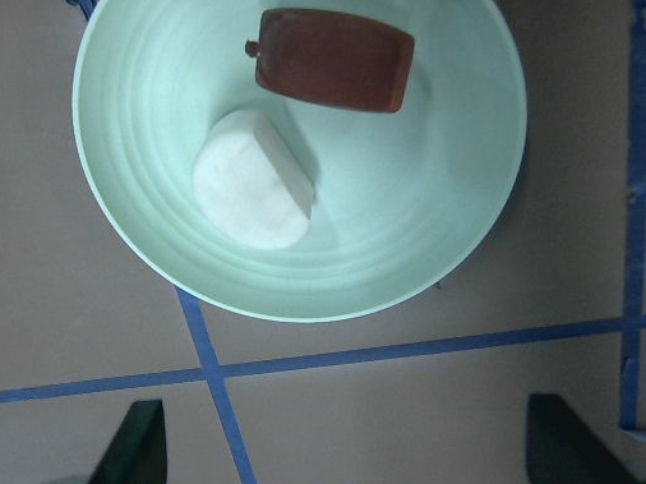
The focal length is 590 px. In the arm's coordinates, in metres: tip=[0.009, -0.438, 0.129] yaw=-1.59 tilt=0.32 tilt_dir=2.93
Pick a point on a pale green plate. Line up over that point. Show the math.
Pale green plate: pixel (415, 180)
Going straight down, the gripper lands at: (339, 195)
Offset right in the image ≈ 0.037 m
Offset up in the image ≈ 0.009 m
Image right, in the arm's axes = (cos(yaw), sin(yaw)) = (cos(-1.59), sin(-1.59)) = (-0.019, -1.000)
Image up, in the arm's axes = (-sin(yaw), cos(yaw)) = (1.000, -0.019)
Move = offset right · image right + offset up · image up = 0.037 · (-0.019, -1.000) + 0.009 · (1.000, -0.019) = (0.008, -0.037) m
New position = tip + move = (0.009, -0.438) + (0.008, -0.037) = (0.017, -0.475) m
Length of the move = √(0.008² + (-0.037)²) = 0.038 m
Lined up to begin with (within 0.02 m)? 0.038 ≥ 0.02, so no
